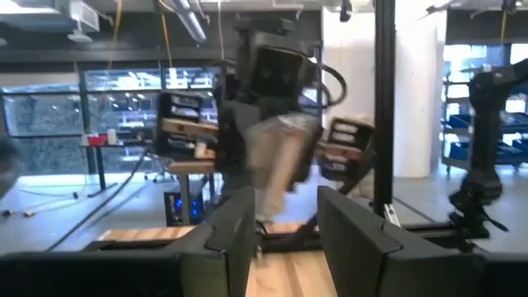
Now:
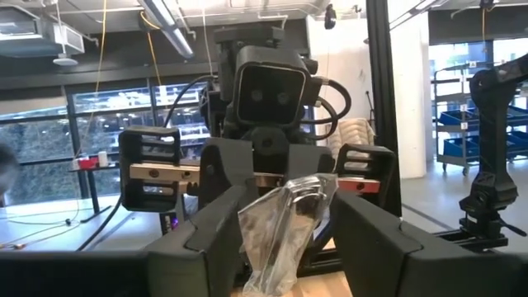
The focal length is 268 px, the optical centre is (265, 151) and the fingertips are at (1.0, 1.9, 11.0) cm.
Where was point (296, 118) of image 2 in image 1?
[295, 92]
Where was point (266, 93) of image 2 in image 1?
[274, 71]
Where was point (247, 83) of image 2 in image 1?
[260, 62]
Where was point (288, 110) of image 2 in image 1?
[290, 86]
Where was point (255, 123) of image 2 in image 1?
[263, 94]
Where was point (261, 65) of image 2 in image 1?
[270, 48]
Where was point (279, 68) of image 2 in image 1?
[285, 52]
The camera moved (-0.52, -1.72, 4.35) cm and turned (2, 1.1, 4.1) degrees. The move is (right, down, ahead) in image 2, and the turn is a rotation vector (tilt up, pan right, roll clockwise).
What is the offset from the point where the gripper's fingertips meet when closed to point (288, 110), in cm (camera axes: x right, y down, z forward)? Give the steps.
Same point in image 1: (290, 86)
Lens distortion: small, but there's too little parallax to triangulate reliably
Depth ≈ 19.2 cm
Right of the camera = (x - centre x) * depth / focal length = (288 - 265) * 19.2 / 268 = 1.6 cm
Down from the camera = (y - centre y) * depth / focal length = (110 - 151) * 19.2 / 268 = -2.9 cm
Offset = (right, down, depth) - fingertips = (1.6, -2.9, 19.2) - (1.0, 1.9, 11.0) = (0.6, -4.8, 8.2) cm
Between the fingers? no
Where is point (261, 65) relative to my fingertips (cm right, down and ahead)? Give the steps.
Same point in image 1: (270, 48)
Lens distortion: small
With the camera's turn undone = (270, 48) rotated by (-2, -1.1, -4.1) degrees = (258, 59)
Disparity in y = 59 - 65 = -6 px, too small to triangulate
Depth ≈ 17.2 cm
Right of the camera = (x - centre x) * depth / focal length = (261 - 265) * 17.2 / 268 = -0.3 cm
Down from the camera = (y - centre y) * depth / focal length = (65 - 151) * 17.2 / 268 = -5.5 cm
Offset = (right, down, depth) - fingertips = (-0.3, -5.5, 17.2) - (1.0, 1.9, 11.0) = (-1.3, -7.4, 6.2) cm
Between the fingers? no
